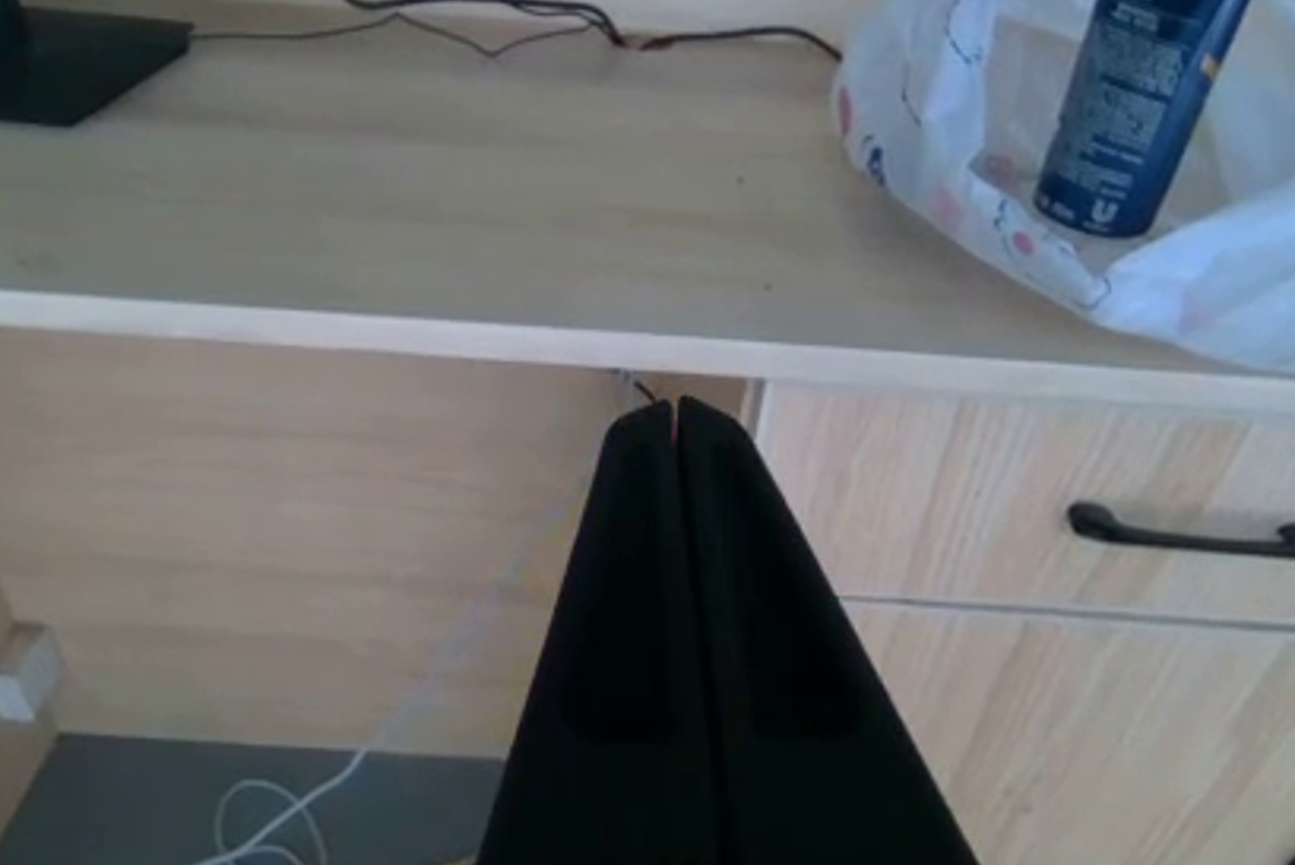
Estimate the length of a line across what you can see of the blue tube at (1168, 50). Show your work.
Physical size: about 6.1 cm
Edge pixels: (1094, 18), (1216, 71)
Size in pixels = sqrt((1216 - 1094)^2 + (71 - 18)^2) = 133 px
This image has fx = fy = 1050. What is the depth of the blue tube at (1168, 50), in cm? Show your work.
Distance from the camera = focal length * physical size / size in pixels = 1050 * 6.1 / 133 = 48.2 cm
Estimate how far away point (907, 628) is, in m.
0.561
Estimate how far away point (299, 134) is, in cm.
60.8
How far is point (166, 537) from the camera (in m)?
1.149
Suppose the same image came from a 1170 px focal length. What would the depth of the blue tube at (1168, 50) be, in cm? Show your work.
Distance from the camera = focal length * physical size / size in pixels = 1170 * 6.1 / 133 = 53.7 cm
